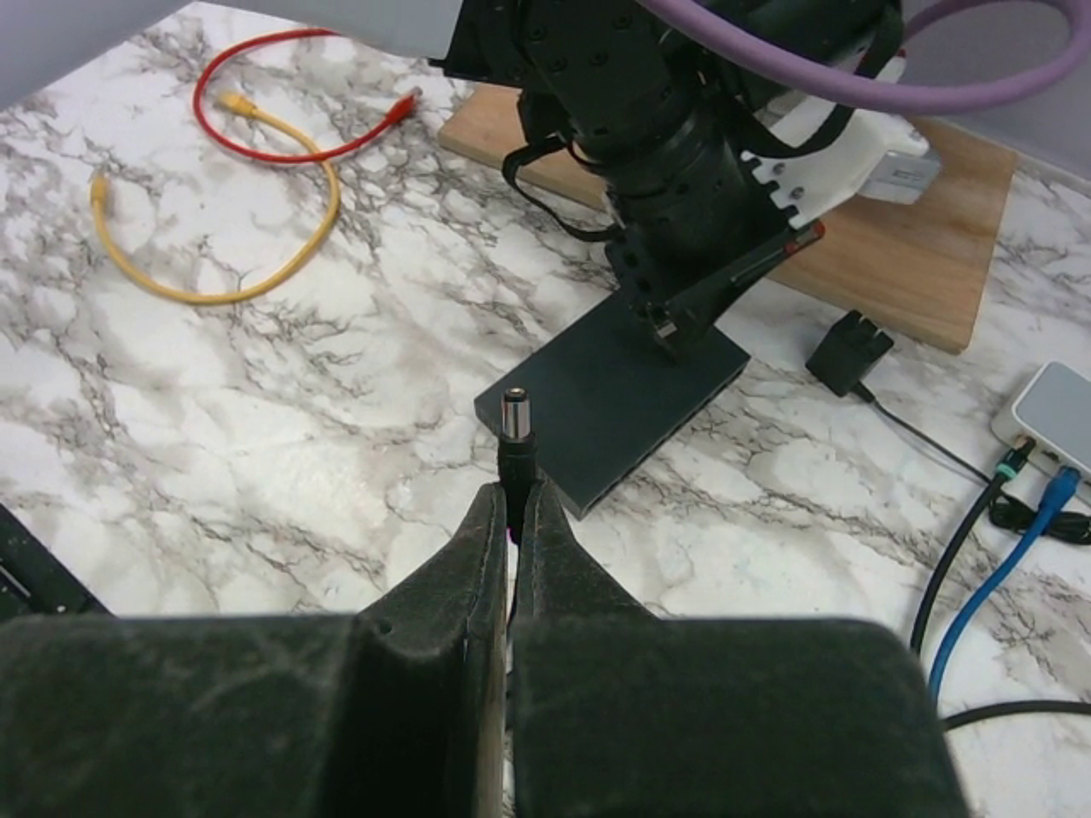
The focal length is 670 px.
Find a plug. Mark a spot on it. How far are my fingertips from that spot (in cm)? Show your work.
Where the fingertips would meet: pixel (522, 501), depth ≈ 14.9 cm
Plug: pixel (849, 350), depth ≈ 42.8 cm
Forward = object depth - fingertip depth = 42.8 - 14.9 = 27.9 cm
Right of the fingertips ≈ 19.9 cm
Down from the fingertips ≈ -6.0 cm
Total distance = √(forward² + right² + down²) = √(27.9² + 19.9² + (-6.0)²) = 34.8 cm
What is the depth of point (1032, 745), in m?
0.365
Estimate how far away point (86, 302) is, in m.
0.484
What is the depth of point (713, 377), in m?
0.438
